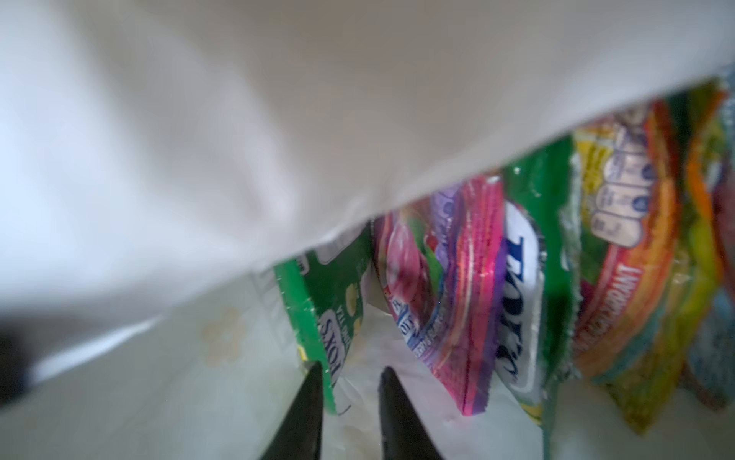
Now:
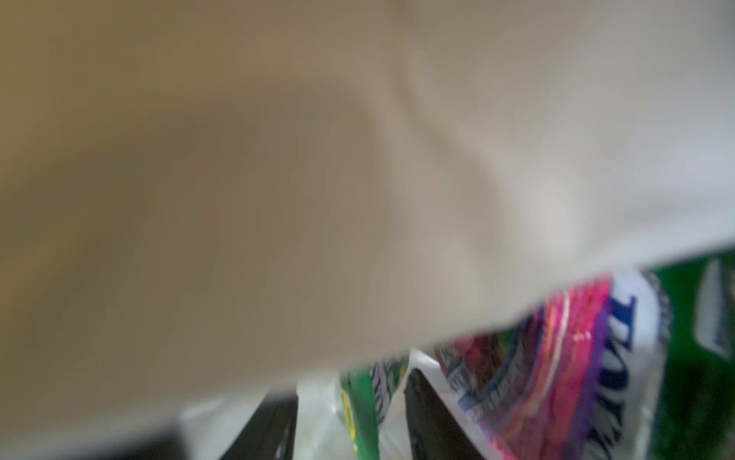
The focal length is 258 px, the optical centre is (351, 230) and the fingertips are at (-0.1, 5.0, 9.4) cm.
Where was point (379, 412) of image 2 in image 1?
[334, 362]
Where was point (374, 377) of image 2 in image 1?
[328, 331]
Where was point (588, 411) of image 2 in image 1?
[496, 333]
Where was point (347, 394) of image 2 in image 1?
[303, 349]
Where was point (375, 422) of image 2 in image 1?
[331, 369]
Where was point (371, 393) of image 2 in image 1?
[324, 345]
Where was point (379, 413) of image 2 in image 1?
[334, 362]
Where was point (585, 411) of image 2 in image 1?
[493, 334]
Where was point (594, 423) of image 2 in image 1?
[504, 342]
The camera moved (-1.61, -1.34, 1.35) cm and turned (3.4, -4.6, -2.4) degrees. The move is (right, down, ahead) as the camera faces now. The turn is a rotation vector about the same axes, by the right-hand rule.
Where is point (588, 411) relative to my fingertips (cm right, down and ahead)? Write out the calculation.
Match in image 1: (496, 333)
Lens distortion: small
With the camera's turn undone = (496, 333) rotated by (-3.4, 4.6, 2.4) degrees = (524, 364)
Disparity in x = 524 − 588 = -64 px
Pixels from centre = 524 − 351 = 173 px
Depth = (focal length × move right − pixels from centre × move ahead) ÷ disparity = (258 × (-1.61) − 173 × 1.35) ÷ (-64) = (-415.38 − 233.55) ÷ (-64) = -648.93 ÷ (-64) = 10.1 cm
Right of the camera ≈ 9.4 cm
Down from the camera ≈ 6.6 cm
From the fingertips = (right, down, depth) − fingertips = (9.4, 6.6, 10.1) − (-0.1, 5.0, 9.4) = (9.5, 1.6, 0.7) cm
Between the fingers? no
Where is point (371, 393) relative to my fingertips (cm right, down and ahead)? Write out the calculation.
Match in image 1: (324, 345)
Lens distortion: small, but non-square pixels can throw off triangulation
Depth ≈ 11.4 cm
Right of the camera ≈ 0.9 cm
Down from the camera ≈ 6.7 cm
From the fingertips = (right, down, depth) − fingertips = (0.9, 6.7, 11.4) − (-0.1, 5.0, 9.4) = (1.0, 1.7, 2.0) cm
Between the fingers? no
